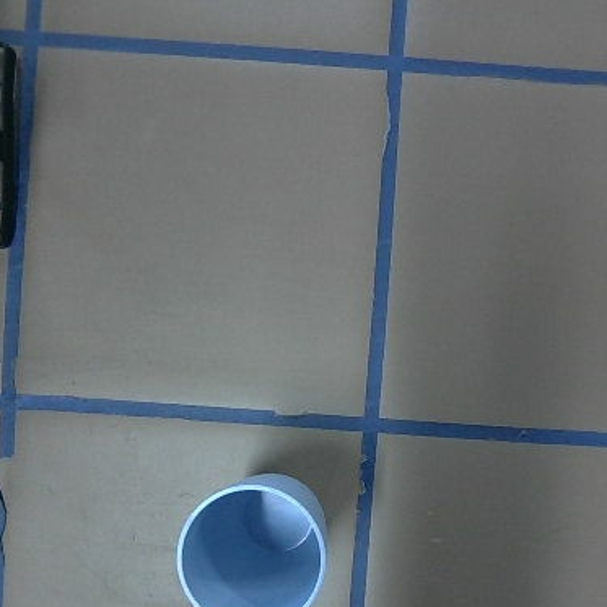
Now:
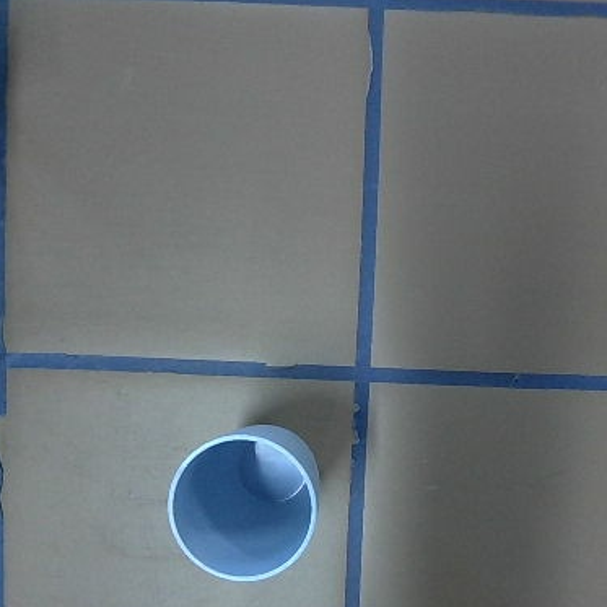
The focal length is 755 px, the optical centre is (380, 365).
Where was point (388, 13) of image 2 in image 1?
[405, 76]
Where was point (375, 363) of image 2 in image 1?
[383, 414]
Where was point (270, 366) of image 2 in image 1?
[280, 415]
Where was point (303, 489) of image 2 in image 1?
[309, 539]
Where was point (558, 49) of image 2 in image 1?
[569, 115]
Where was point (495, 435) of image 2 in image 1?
[501, 489]
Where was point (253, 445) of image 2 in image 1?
[262, 494]
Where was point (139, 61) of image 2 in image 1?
[162, 113]
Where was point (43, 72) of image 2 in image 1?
[67, 121]
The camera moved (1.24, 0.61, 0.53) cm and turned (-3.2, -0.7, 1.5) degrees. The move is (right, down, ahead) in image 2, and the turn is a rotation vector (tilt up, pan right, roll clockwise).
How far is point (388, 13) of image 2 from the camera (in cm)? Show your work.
In image 1: (405, 76)
Lens distortion: small
With the camera's turn undone = (405, 76) rotated by (3.2, 0.7, -1.5) degrees = (407, 26)
Parallax in x = 407 − 388 = 19 px
Pixels from centre = 407 − 380 = 27 px
Depth = (focal length × move right − pixels from centre × move ahead) / parallax = (755 × 1.24 − 27 × 0.53) / 19 = (936.2 − 14.31) / 19 = 921.89 / 19 = 48.5 cm
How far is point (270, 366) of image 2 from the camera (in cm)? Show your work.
In image 1: (280, 415)
Lens distortion: small
With the camera's turn undone = (280, 415) rotated by (3.2, 0.7, -1.5) degrees = (290, 375)
Parallax in x = 290 − 270 = 20 px
Pixels from centre = 290 − 380 = -90 px
Depth = (focal length × move right − pixels from centre × move ahead) / parallax = (755 × 1.24 − (-90) × 0.53) / 20 = (936.2 − (-47.7)) / 20 = 983.9 / 20 = 49.2 cm
